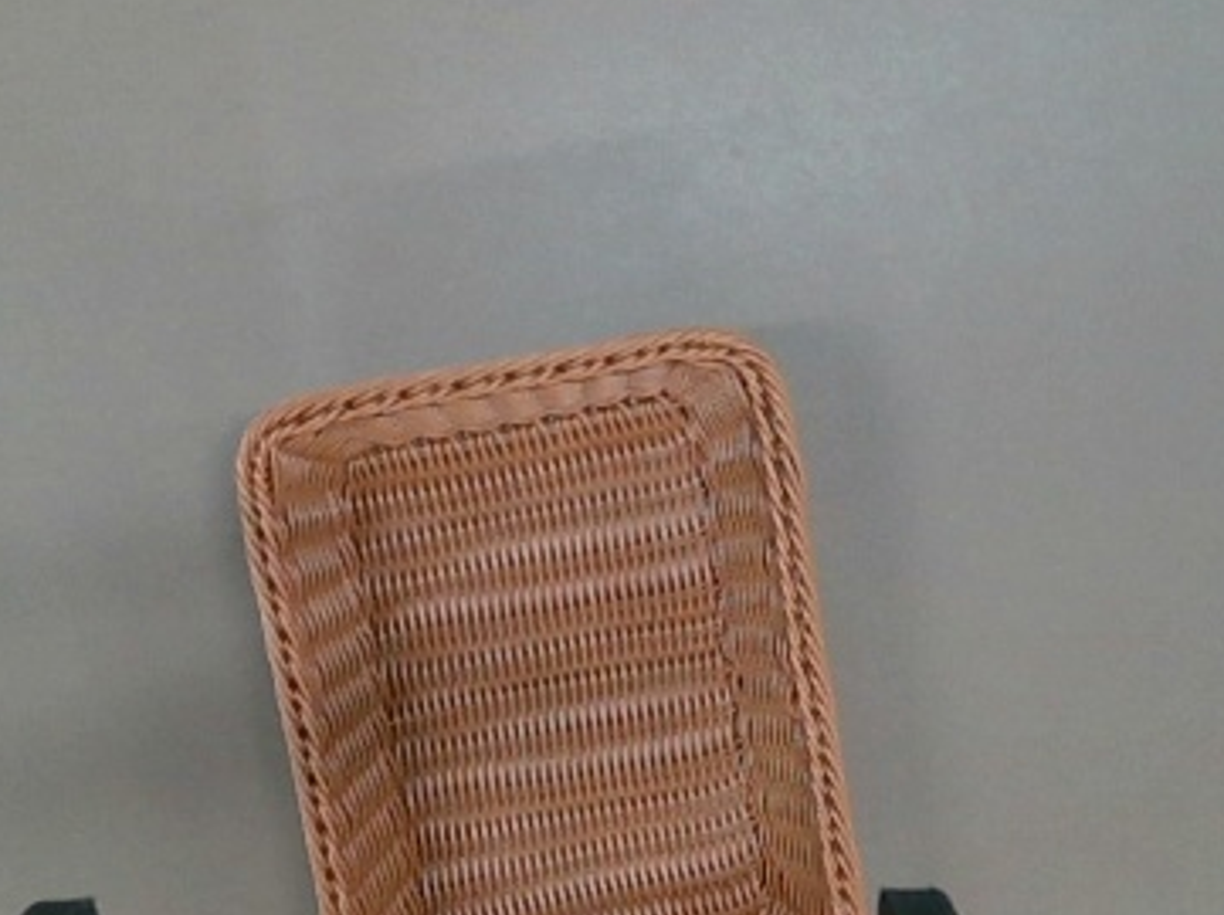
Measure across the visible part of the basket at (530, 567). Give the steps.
Real size ≈ 24.2 cm
Edges: (296, 768), (824, 677)
Size in pixels = √((824 − 296)² + (768 − 677)²) = 536 px
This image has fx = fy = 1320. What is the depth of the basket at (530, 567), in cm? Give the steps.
Depth = focal length × real size ÷ size in pixels = 1320 × 24.2 ÷ 536 = 59.6 cm
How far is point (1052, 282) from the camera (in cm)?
62.7
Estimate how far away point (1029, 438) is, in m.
0.64
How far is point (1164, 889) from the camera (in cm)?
65.6
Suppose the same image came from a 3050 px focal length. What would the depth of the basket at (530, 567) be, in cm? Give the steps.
Depth = focal length × real size ÷ size in pixels = 3050 × 24.2 ÷ 536 = 137.7 cm
